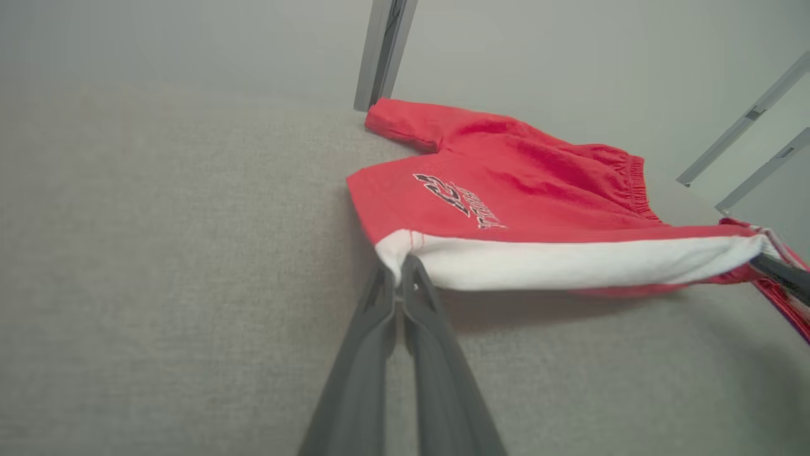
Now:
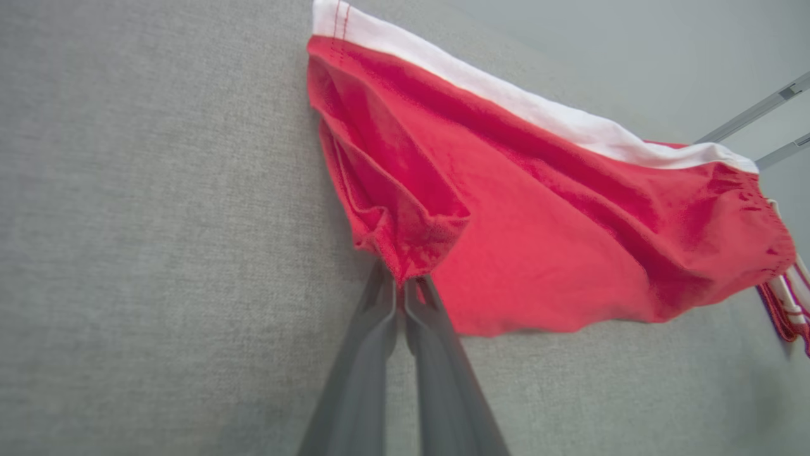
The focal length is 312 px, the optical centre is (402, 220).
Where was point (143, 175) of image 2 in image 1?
[224, 340]
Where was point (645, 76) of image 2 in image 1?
[619, 129]
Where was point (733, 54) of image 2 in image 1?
[693, 94]
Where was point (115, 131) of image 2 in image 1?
[198, 306]
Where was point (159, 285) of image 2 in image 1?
[247, 436]
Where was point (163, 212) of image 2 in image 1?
[243, 369]
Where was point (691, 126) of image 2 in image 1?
[678, 161]
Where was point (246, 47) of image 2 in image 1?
[283, 210]
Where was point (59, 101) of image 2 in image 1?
[153, 289]
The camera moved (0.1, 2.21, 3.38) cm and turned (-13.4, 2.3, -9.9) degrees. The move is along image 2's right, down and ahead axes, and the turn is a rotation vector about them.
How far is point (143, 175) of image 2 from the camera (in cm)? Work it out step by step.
Same point in image 1: (224, 340)
Lens distortion: small
Without the rotation = (224, 340) rotated by (13.4, -2.3, 9.9) degrees = (205, 232)
Shift in x = 205 - 143 = 62 px
Pixels from centre = 205 - 402 = -197 px
Depth = (focal length * move right - pixels from centre * move ahead) / shift = (312 * 0.1 - (-197) * 3.38) / 62 = (31.2 - (-665.86)) / 62 = 697.06 / 62 = 11.2 cm
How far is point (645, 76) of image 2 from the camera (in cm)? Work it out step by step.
Same point in image 1: (619, 129)
Lens distortion: too large to triangulate
Depth by eye ≈ 68.0 cm
